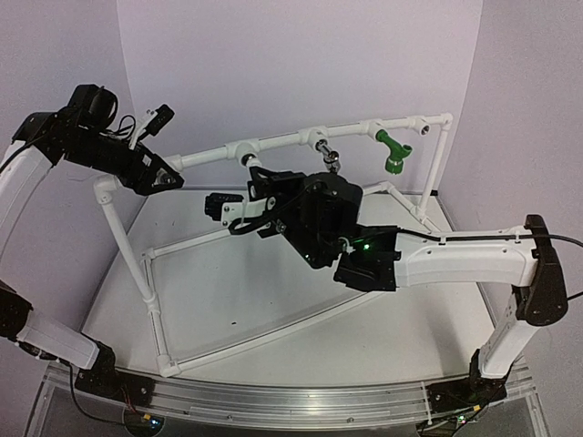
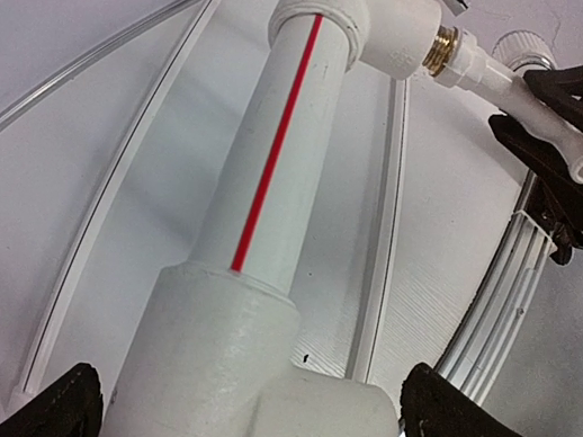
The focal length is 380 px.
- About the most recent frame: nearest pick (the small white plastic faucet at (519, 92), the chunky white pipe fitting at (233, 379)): The chunky white pipe fitting.
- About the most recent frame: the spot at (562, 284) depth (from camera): 585 mm.
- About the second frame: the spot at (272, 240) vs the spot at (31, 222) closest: The spot at (272, 240).
